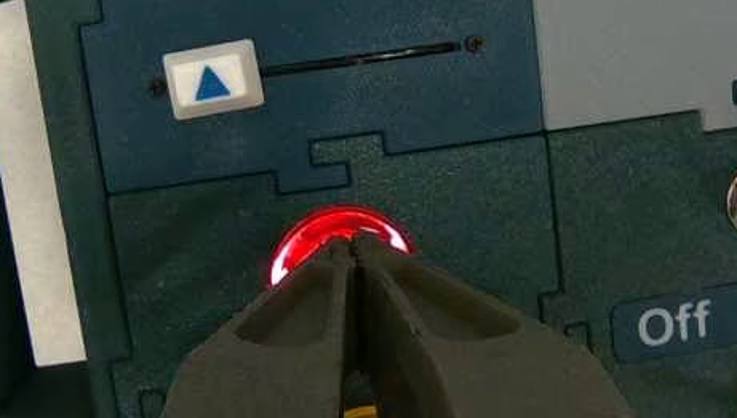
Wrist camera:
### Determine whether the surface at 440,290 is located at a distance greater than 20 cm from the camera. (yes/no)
no

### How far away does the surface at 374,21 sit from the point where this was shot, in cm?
15.3 cm

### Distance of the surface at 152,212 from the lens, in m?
0.153 m

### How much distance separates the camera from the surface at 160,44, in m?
0.146 m

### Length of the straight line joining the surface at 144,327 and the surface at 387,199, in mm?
63 mm

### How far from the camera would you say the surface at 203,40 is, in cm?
14.7 cm

